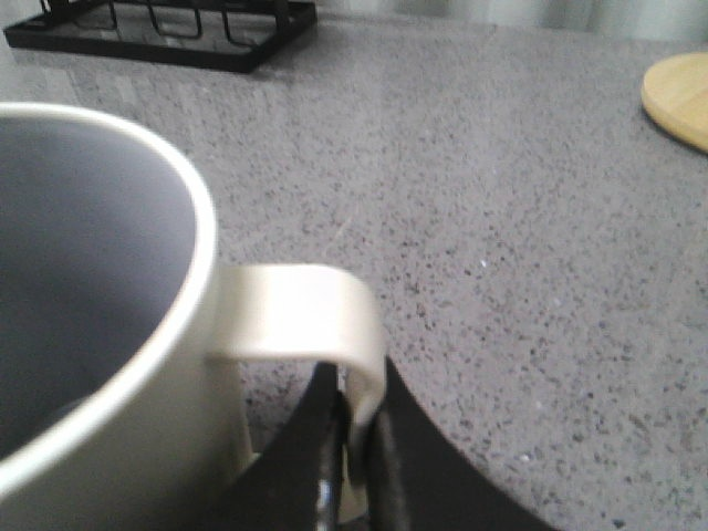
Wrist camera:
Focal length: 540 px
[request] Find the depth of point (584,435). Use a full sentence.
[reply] Relative to the camera, point (584,435) sits at a depth of 15.7 cm.
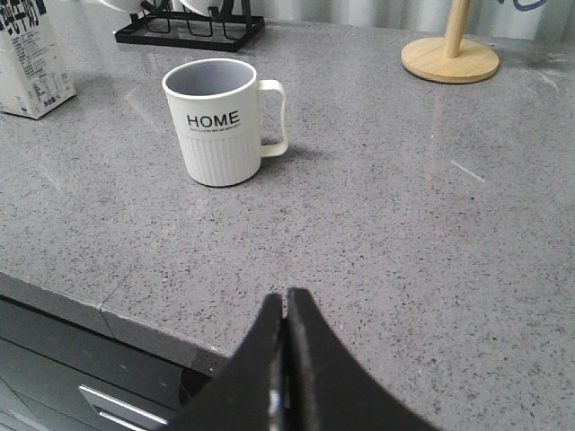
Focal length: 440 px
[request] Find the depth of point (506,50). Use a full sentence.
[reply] Relative to the camera, point (506,50) sits at a depth of 63.8 cm.
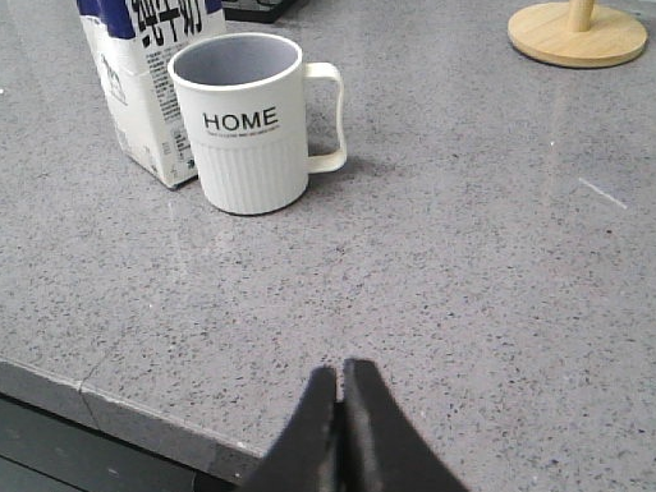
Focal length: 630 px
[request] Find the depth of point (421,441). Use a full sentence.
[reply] Relative to the camera, point (421,441) sits at a depth of 8.4 cm.
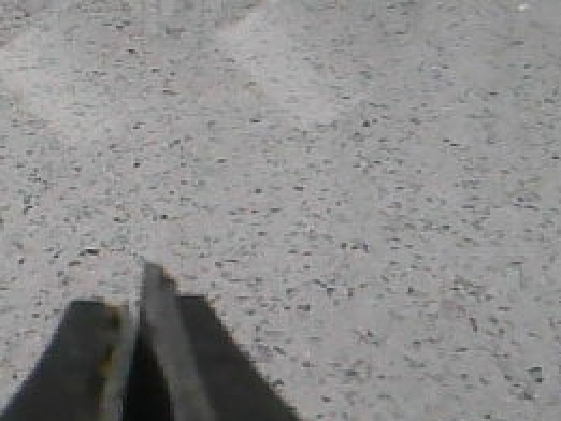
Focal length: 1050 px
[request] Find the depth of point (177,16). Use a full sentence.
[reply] Relative to the camera, point (177,16) sits at a depth of 38.4 cm.
